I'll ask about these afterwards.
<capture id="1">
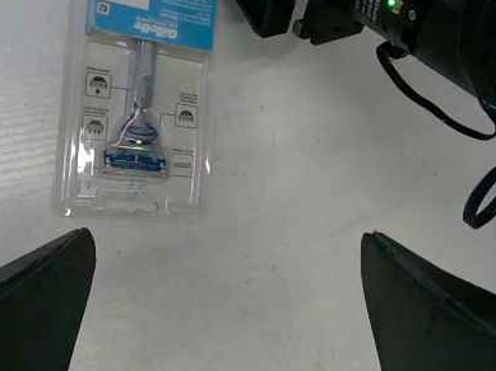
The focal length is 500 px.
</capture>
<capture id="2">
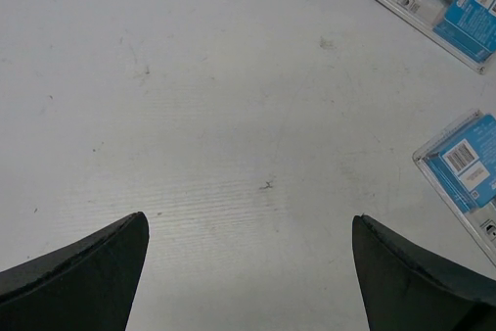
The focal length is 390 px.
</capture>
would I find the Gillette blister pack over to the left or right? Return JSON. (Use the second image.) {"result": "right"}
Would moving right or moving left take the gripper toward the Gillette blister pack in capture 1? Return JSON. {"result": "left"}
